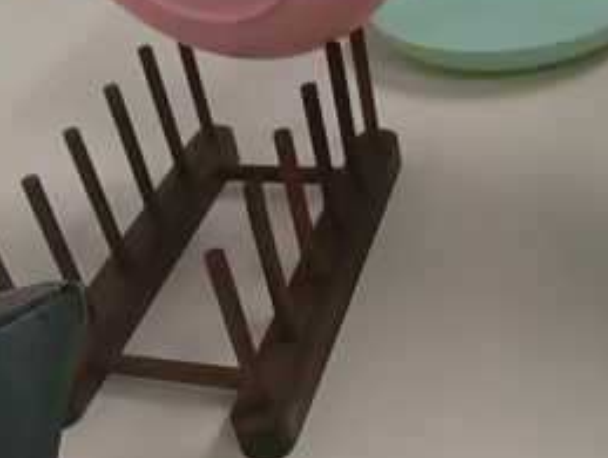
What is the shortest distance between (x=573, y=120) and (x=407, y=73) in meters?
0.114

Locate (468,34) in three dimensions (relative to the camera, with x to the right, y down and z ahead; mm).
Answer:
(101, -120, 571)

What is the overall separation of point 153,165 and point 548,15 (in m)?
0.258

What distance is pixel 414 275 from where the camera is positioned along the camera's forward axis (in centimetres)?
41.0

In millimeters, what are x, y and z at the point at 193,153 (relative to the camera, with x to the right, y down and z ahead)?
(-58, -40, 492)

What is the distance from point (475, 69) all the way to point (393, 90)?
4.8 cm

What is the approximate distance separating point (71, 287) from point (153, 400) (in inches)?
11.15

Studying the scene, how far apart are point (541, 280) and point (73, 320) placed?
1.033 feet

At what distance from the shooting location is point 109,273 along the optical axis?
0.425m

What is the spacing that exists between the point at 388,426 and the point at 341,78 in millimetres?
165

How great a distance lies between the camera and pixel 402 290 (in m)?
0.405

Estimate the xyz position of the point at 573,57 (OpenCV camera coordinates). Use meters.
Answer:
(0.153, -0.097, 0.525)

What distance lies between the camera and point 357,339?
1.267 ft

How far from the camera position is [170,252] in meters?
0.448

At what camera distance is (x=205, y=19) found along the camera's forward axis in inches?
14.87

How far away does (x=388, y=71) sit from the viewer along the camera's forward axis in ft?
1.841

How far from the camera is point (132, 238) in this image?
1.465ft

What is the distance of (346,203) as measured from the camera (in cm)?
43.2
